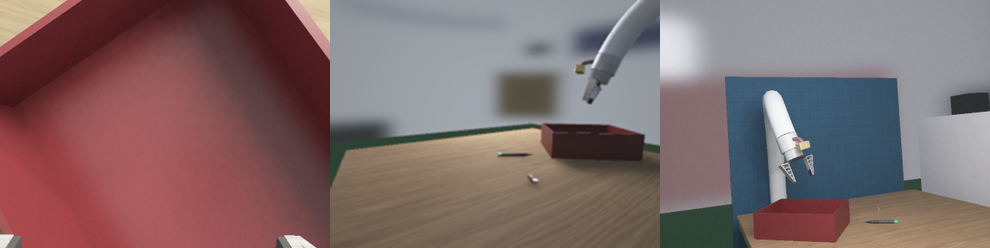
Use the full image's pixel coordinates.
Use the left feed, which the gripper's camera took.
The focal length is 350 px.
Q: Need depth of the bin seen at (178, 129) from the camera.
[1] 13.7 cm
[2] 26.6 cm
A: [2] 26.6 cm
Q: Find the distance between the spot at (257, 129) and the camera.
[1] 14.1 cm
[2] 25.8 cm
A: [2] 25.8 cm
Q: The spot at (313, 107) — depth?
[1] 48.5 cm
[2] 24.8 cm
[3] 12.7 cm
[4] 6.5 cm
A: [2] 24.8 cm
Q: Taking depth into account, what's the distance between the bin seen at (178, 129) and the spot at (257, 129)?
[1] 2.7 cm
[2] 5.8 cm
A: [2] 5.8 cm
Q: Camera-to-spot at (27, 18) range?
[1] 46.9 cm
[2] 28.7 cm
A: [2] 28.7 cm
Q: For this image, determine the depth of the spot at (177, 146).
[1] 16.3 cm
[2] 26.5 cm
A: [2] 26.5 cm
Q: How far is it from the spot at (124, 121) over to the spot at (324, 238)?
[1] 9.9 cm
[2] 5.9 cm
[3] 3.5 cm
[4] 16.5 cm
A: [4] 16.5 cm
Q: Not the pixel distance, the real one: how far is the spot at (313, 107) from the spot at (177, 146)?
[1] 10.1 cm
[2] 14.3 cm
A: [1] 10.1 cm
